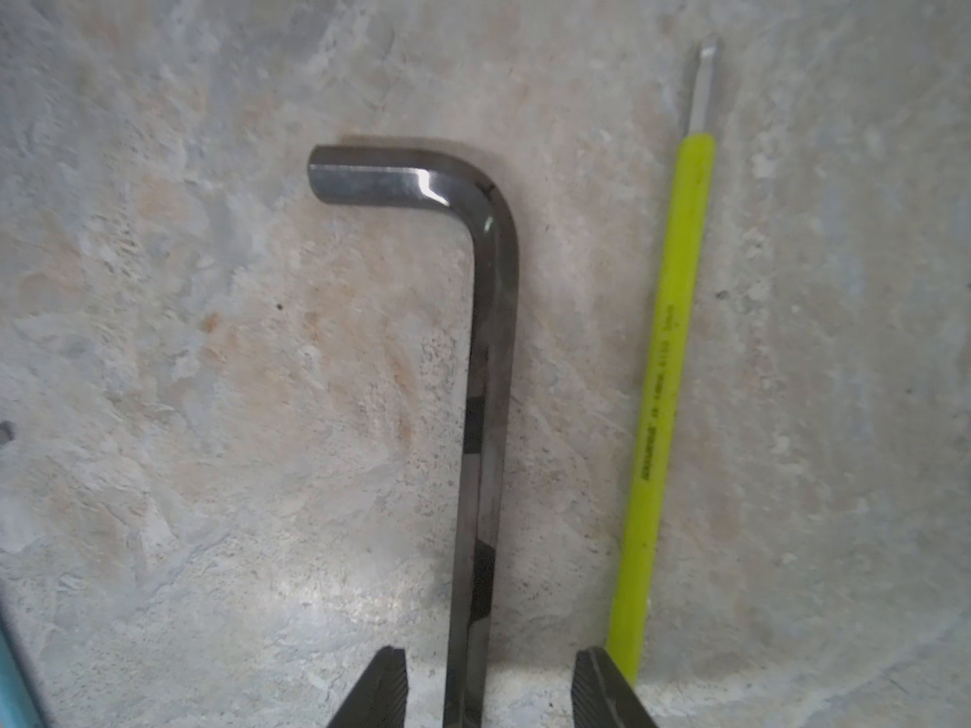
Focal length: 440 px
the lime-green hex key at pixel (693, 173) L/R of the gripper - right
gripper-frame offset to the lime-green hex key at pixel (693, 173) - right by 43 mm / up by 89 mm / forward by 45 mm
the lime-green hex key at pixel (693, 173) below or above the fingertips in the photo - above
